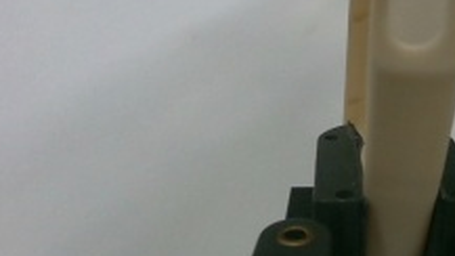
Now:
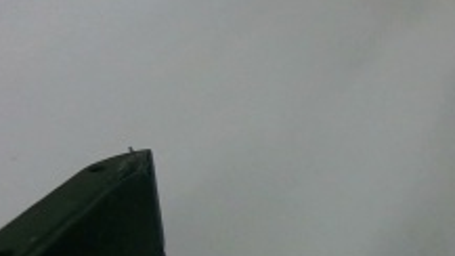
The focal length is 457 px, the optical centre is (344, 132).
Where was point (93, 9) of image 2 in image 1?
out of view
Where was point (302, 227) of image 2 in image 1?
out of view
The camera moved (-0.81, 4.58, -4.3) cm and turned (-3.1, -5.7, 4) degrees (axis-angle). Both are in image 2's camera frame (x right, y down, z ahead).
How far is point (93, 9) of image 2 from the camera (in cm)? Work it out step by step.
In image 1: out of view, so can't triangulate
Depth: about 30.2 cm
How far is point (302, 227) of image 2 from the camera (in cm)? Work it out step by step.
In image 1: out of view, so can't triangulate
Depth: about 19.6 cm
